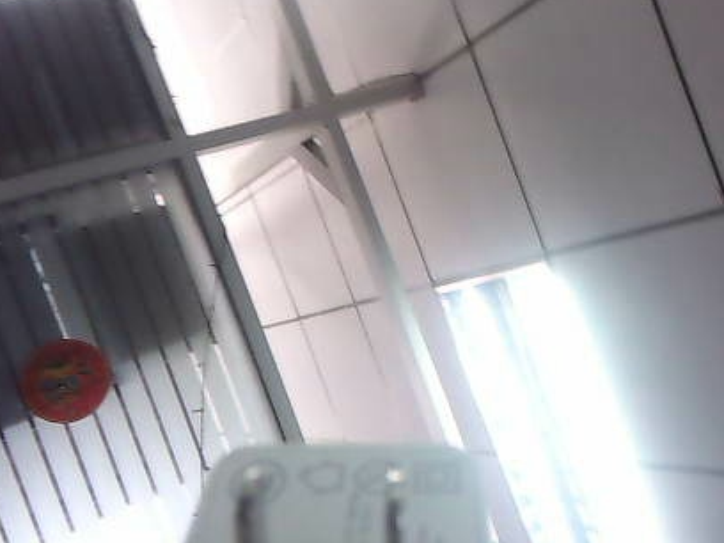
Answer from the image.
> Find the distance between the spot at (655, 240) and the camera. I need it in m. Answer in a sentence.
The spot at (655, 240) appears at a camera distance of 1.79m.
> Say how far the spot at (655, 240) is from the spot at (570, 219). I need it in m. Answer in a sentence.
distance from the spot at (655, 240) to the spot at (570, 219) is roughly 0.27m
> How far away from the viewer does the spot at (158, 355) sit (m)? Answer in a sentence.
The distance between the lens and the spot at (158, 355) is 1.98m.
